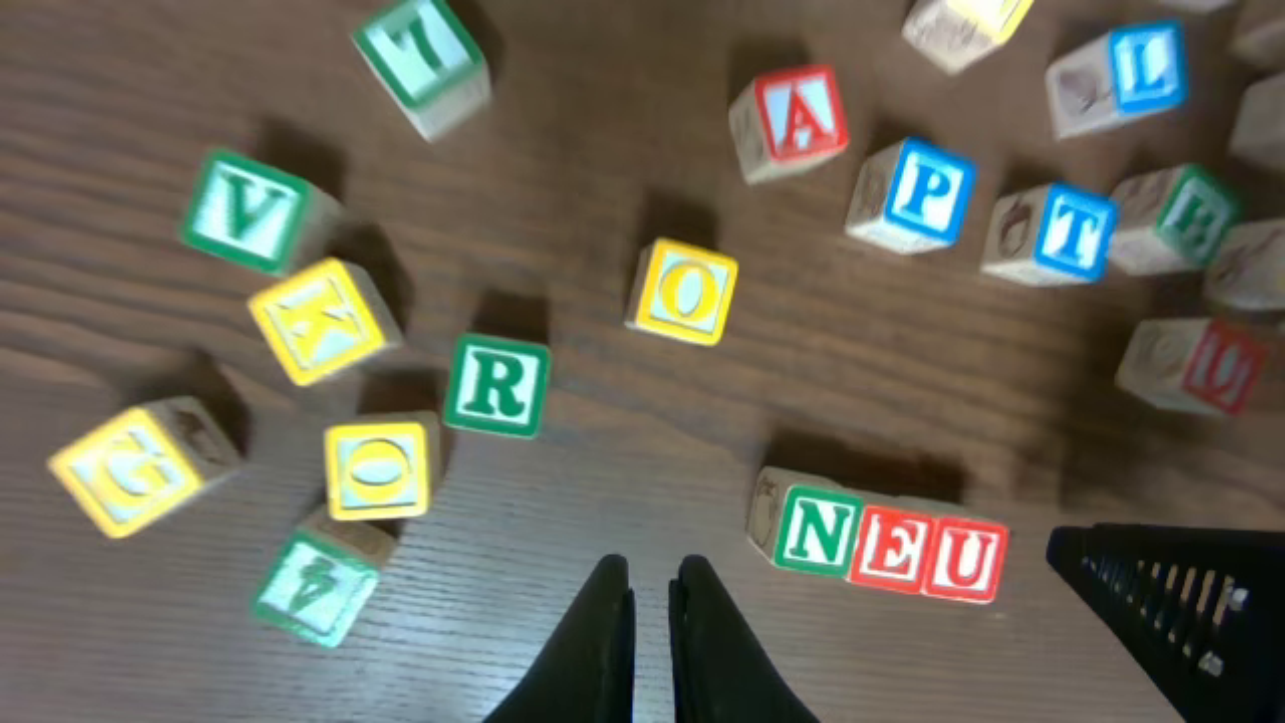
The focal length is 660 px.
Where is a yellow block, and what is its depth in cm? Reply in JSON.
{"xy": [127, 472], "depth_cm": 19.2}
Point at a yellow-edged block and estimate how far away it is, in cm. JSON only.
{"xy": [382, 448], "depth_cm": 20.3}
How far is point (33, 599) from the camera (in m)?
0.217
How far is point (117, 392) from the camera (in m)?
0.217
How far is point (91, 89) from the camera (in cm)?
21.2
